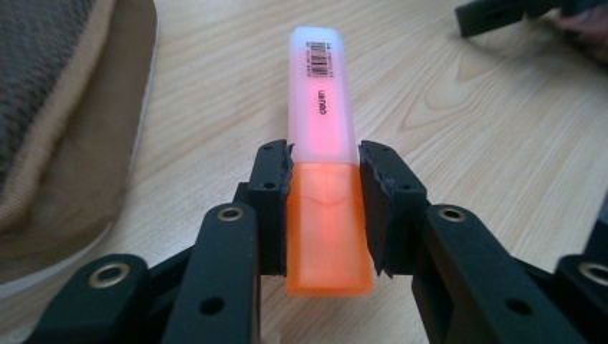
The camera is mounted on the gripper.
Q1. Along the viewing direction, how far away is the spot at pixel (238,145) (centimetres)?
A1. Approximately 14.8 centimetres

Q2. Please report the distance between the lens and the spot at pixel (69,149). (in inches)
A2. Approximately 3.9 inches

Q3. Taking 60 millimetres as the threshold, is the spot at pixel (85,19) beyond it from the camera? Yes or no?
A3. Yes

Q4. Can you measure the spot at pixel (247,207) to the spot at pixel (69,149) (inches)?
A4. Approximately 2.6 inches

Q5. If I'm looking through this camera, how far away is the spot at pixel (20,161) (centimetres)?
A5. Approximately 8.4 centimetres

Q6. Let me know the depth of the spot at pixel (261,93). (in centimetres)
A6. Approximately 17.1 centimetres

